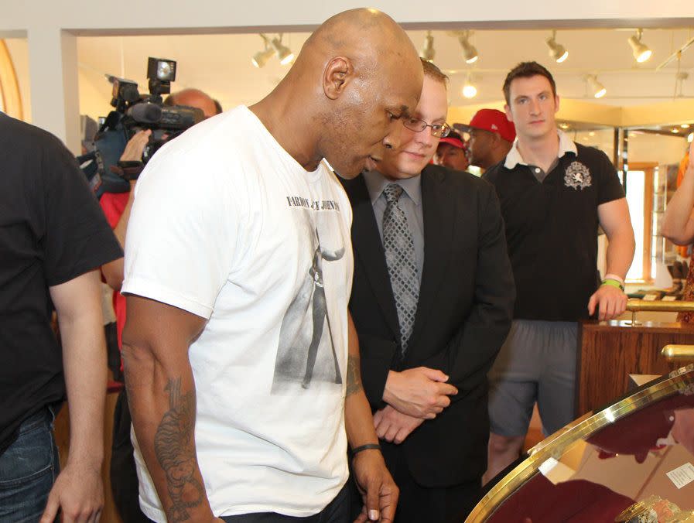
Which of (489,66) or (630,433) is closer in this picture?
(630,433)

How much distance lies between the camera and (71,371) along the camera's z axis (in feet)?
4.72

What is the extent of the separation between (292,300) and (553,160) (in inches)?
77.0

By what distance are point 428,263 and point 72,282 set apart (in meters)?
0.91

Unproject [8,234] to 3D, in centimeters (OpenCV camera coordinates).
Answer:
(-63, -5, 134)

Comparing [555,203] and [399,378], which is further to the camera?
[555,203]

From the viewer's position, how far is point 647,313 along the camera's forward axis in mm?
2547

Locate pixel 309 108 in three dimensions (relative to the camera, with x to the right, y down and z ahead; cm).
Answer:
(-6, -26, 121)

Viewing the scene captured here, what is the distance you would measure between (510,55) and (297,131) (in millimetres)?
9117

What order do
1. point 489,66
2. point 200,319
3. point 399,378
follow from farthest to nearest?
point 489,66 > point 399,378 > point 200,319

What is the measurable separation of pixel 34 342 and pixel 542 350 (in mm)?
1930

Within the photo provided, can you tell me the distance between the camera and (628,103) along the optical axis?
11297 mm

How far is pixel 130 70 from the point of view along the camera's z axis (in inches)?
384

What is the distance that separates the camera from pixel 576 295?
2744mm

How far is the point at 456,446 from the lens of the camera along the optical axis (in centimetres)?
198

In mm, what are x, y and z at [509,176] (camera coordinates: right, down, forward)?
(640, -337, 2861)

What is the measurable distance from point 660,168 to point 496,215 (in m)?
9.91

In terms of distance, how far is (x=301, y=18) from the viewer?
10.5 feet

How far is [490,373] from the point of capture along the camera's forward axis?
2.84 metres

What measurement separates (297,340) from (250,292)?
0.12 m

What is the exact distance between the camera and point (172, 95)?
333 cm

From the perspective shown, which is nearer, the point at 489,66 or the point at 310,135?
the point at 310,135

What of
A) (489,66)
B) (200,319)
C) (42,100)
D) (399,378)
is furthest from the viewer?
(489,66)
